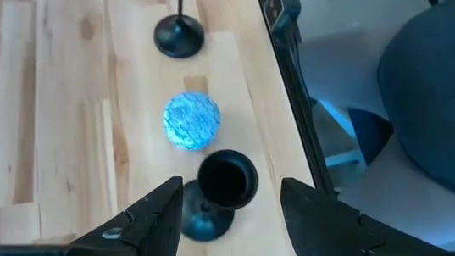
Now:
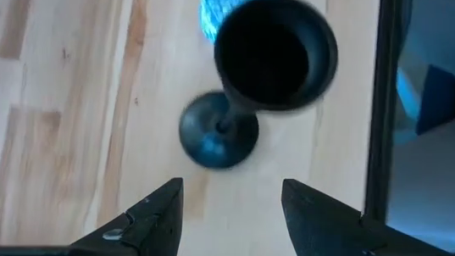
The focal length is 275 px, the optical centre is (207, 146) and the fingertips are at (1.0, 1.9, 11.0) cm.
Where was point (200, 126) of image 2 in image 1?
[190, 210]
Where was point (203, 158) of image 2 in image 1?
[198, 233]
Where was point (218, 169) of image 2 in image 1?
[212, 240]
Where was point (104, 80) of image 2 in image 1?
[105, 198]
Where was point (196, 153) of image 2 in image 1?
[192, 232]
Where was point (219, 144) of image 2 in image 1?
[207, 221]
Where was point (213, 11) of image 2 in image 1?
[176, 128]
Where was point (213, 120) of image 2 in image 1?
[198, 203]
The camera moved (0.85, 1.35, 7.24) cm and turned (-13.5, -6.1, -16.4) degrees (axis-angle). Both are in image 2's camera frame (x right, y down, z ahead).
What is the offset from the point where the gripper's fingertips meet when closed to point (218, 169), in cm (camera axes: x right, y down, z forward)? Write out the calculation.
Same point in image 1: (212, 240)
Lens distortion: small
Corrected for the turn = (212, 240) rotated by (13.5, 6.1, 16.4) degrees = (224, 175)
Parallax in x = 224 − 218 = 6 px, too small to triangulate
Depth ≈ 23.9 cm
Right of the camera = (x − centre x) × depth / focal length = (218 − 207) × 23.9 / 275 = 1.0 cm
Down from the camera = (y − centre y) × depth / focal length = (169 − 146) × 23.9 / 275 = 2.0 cm
Offset = (right, down, depth) − fingertips = (1.0, 2.0, 23.9) − (1.0, 1.9, 11.0) = (0.0, 0.1, 12.9) cm
Would the fingertips close on that exact spot? no
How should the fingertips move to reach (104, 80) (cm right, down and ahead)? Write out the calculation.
Same point in image 1: (105, 198)
Lens distortion: small
Corrected for the turn = (105, 198) rotated by (13.5, 6.1, 16.4) degrees = (136, 107)
Parallax in x = 136 − 104 = 32 px
Pixels from centre = 136 − 207 = -71 px
Depth = (focal length × move right − pixels from centre × move ahead) / parallax = (275 × 0.85 − (-71) × 7.24) / 32 = (233.75 − (-514.04)) / 32 = 747.79 / 32 = 23.4 cm
Right of the camera = (x − centre x) × depth / focal length = (104 − 207) × 23.4 / 275 = -8.8 cm
Down from the camera = (y − centre y) × depth / focal length = (80 − 146) × 23.4 / 275 = -5.6 cm
Offset = (right, down, depth) − fingertips = (-8.8, -5.6, 23.4) − (1.0, 1.9, 11.0) = (-9.8, -7.5, 12.4) cm
Would the fingertips close on that exact spot? no
